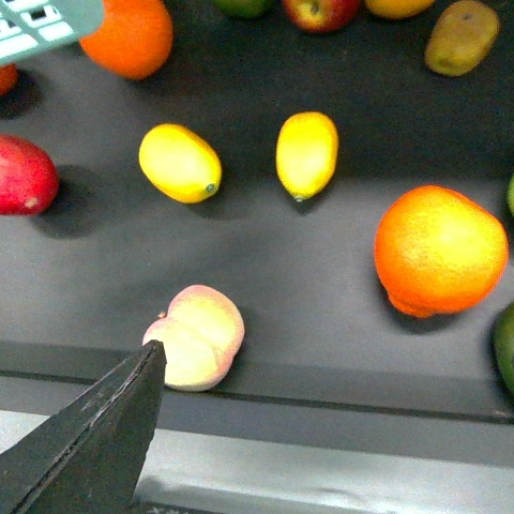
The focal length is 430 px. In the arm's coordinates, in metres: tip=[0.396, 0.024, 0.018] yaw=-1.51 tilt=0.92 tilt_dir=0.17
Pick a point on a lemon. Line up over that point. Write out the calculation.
Lemon: pixel (180, 164)
Where the gripper would land: (351, 407)
Error right in the image ≈ -0.141 m
Error up in the image ≈ 0.200 m
Image right, in the arm's axes = (cos(yaw), sin(yaw)) = (cos(-1.51), sin(-1.51)) = (0.061, -0.998)
Image up, in the arm's axes = (-sin(yaw), cos(yaw)) = (0.998, 0.061)
Move = error right · image right + error up · image up = -0.141 · (0.061, -0.998) + 0.200 · (0.998, 0.061) = (0.191, 0.153) m
Goal = tip + move = (0.396, 0.024) + (0.191, 0.153) = (0.587, 0.177) m
Length of the move = √(0.191² + 0.153²) = 0.245 m
Lined up before the move (within 0.02 m)? 0.245 ≥ 0.02, so no
